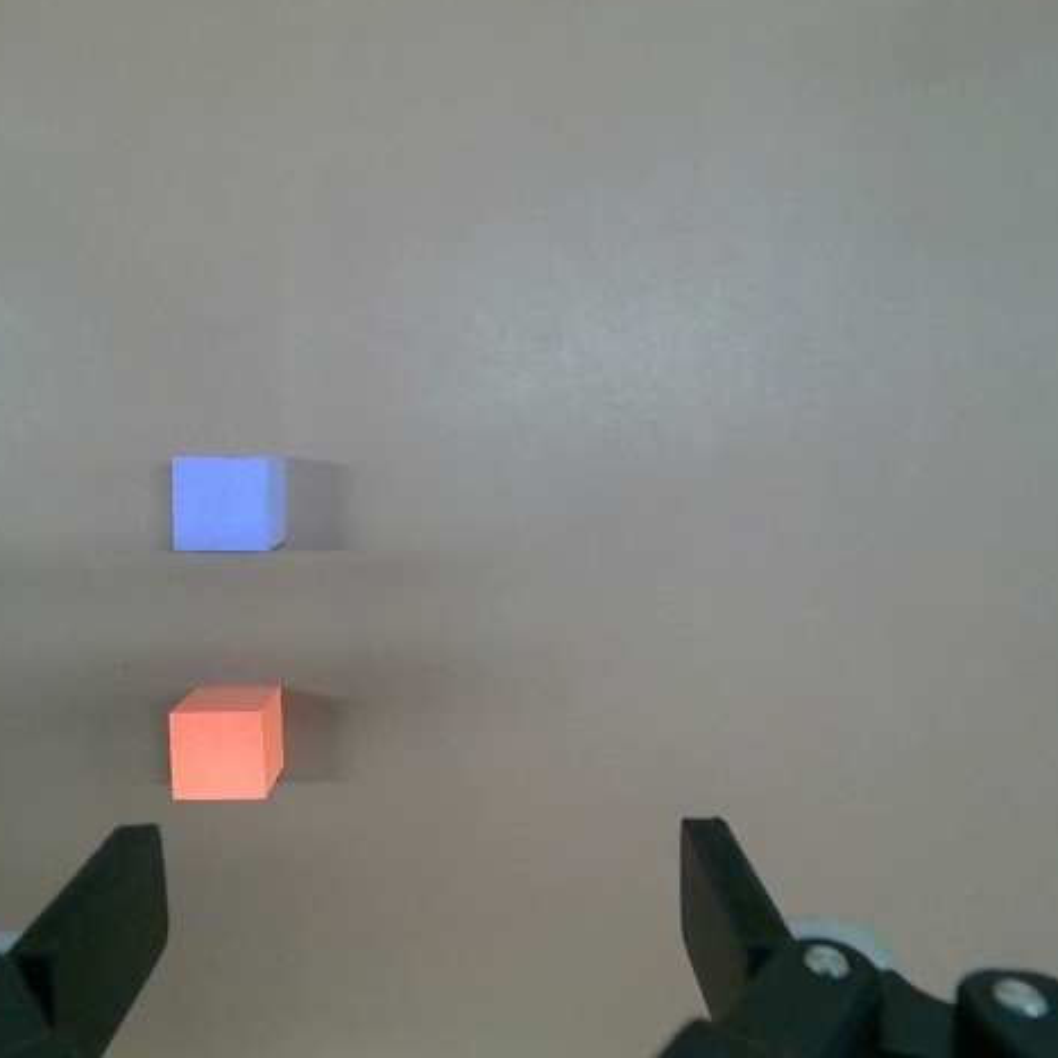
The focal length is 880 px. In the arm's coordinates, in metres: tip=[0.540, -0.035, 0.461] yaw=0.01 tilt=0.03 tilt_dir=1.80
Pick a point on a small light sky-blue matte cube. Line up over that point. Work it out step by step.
Small light sky-blue matte cube: at (227, 497)
Spot straight below the gripper: (465, 548)
Gap right in the picture ~ -0.149 m
Gap up in the picture ~ 0.042 m
Picture right, in the arm's axes = (cos(yaw), sin(yaw)) = (cos(0.01), sin(0.01)) = (1.000, 0.010)
Picture up, in the arm's axes = (-sin(yaw), cos(yaw)) = (-0.010, 1.000)
Move = gap right * picture right + gap up * picture up = -0.149 * (1.000, 0.010) + 0.042 * (-0.010, 1.000) = (-0.149, 0.041) m
Goal = tip + move = (0.540, -0.035) + (-0.149, 0.041) = (0.391, 0.006) m
Length of the move = sqrt((-0.149)**2 + 0.041**2) = 0.155 m
Lined up to begin with (within 0.02 m)? 0.155 >= 0.02, so no
